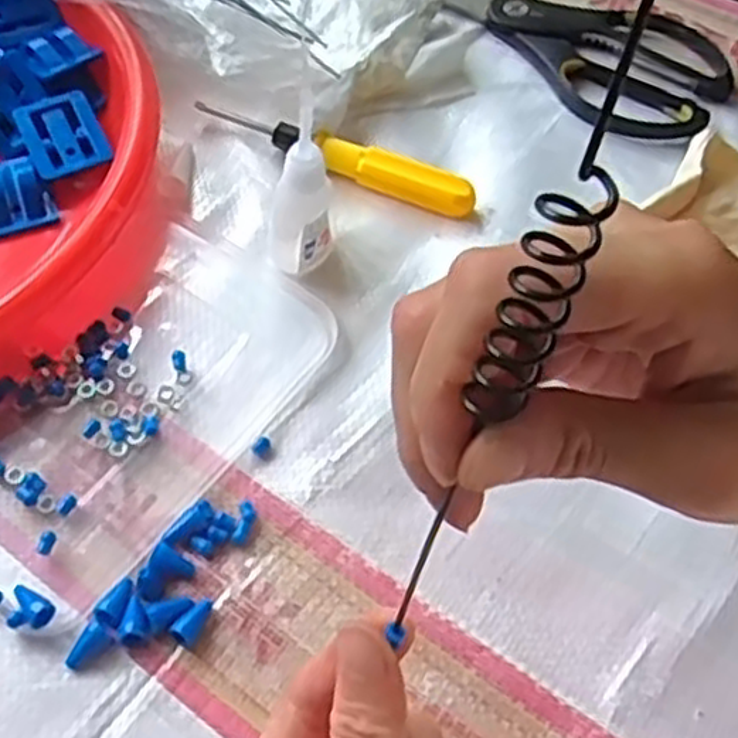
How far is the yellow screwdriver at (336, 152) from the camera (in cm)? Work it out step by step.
Edge pixels: (195, 104), (476, 204)
True size parallel to the image plane ≈ 14.3 cm
Apparent size = √((476 - 195)² + (204 - 104)²) = 298 px
Focal length ≈ 940 px
Distance = focal length × true size / apparent size = 940 × 14.3 / 298 = 45.1 cm
